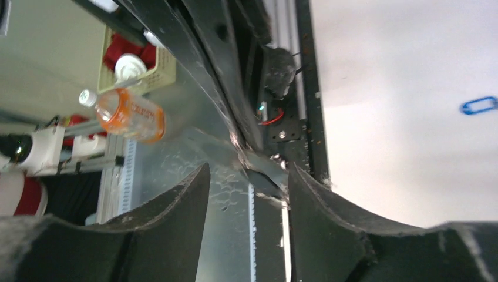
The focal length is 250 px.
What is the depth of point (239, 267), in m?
0.49
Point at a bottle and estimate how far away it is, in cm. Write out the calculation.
Position in the image: (130, 117)
Endpoints: (78, 99), (164, 124)
Size in the image = √((164 − 78)² + (124 − 99)²) = 90 px
Real size ≈ 19.3 cm
Depth = focal length × real size ÷ size in the image = 250 × 19.3 ÷ 90 = 53.6 cm
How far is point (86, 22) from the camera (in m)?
1.04
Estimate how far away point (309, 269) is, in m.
0.10
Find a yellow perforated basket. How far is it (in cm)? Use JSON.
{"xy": [160, 76], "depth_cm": 65.5}
